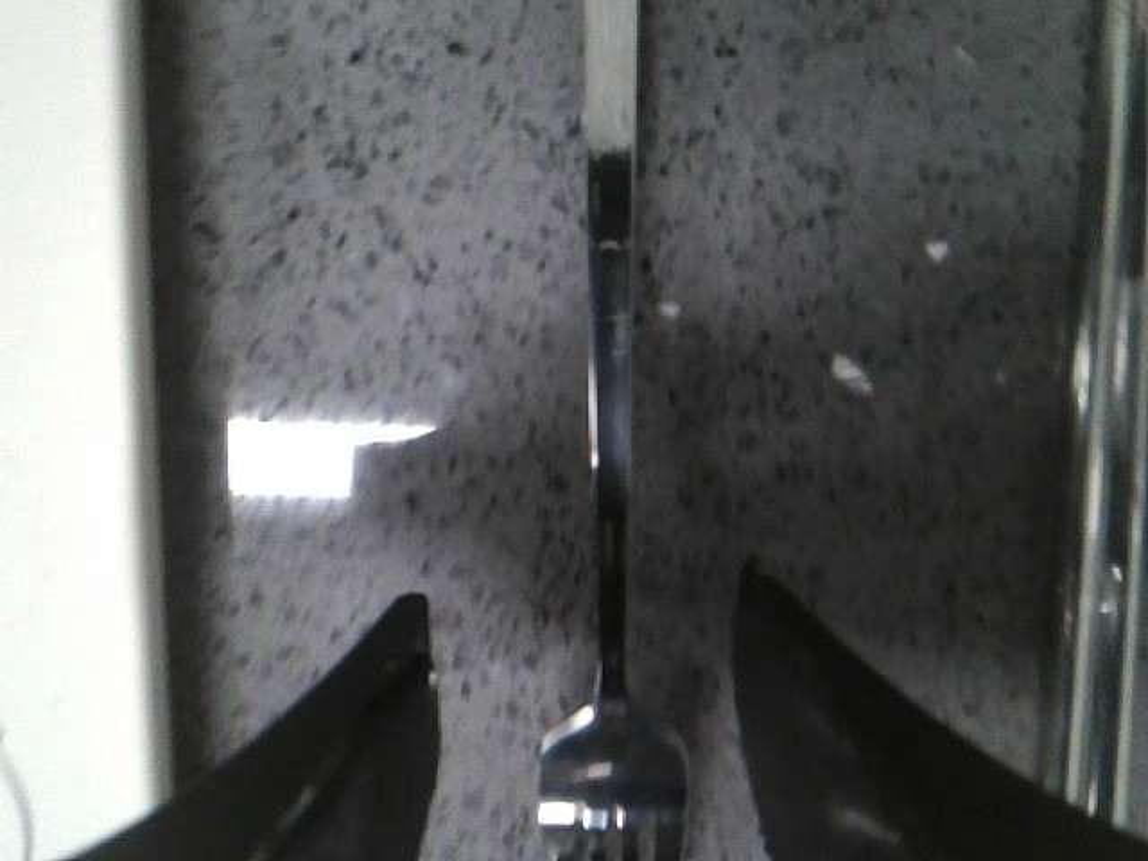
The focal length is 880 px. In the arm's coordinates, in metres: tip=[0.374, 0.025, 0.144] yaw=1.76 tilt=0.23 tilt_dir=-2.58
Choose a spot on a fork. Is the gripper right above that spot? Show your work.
Fork: at (610, 540)
Where the gripper would land: (604, 576)
Offset right in the image ≈ 0.001 m
Offset up in the image ≈ 0.006 m
Image right, in the arm's axes = (cos(yaw), sin(yaw)) = (cos(1.76), sin(1.76)) = (-0.188, 0.982)
Image up, in the arm's axes = (-sin(yaw), cos(yaw)) = (-0.982, -0.188)
Move = offset right × image right + offset up × image up = 0.001 × (-0.188, 0.982) + 0.006 × (-0.982, -0.188) = (-0.006, 0.000) m
Goal = tip + move = (0.374, 0.025) + (-0.006, 0.000) = (0.368, 0.025) m
Distance to move = √((-0.006)² + 0.000²) = 0.006 m
Lined up (within 0.02 m)? 0.006 < 0.02, so yes
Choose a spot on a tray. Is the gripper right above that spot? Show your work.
Tray: at (63, 359)
Where the gripper would land: (604, 576)
Offset right in the image ≈ -0.089 m
Offset up in the image ≈ 0.037 m
Image right, in the arm's axes = (cos(yaw), sin(yaw)) = (cos(1.76), sin(1.76)) = (-0.188, 0.982)
Image up, in the arm's axes = (-sin(yaw), cos(yaw)) = (-0.982, -0.188)
Move = offset right × image right + offset up × image up = -0.089 × (-0.188, 0.982) + 0.037 × (-0.982, -0.188) = (-0.020, -0.094) m
Goal = tip + move = (0.374, 0.025) + (-0.020, -0.094) = (0.354, -0.069) m
Distance to move = √((-0.020)² + (-0.094)²) = 0.096 m
Lined up (within 0.02 m)? 0.096 ≥ 0.02, so no
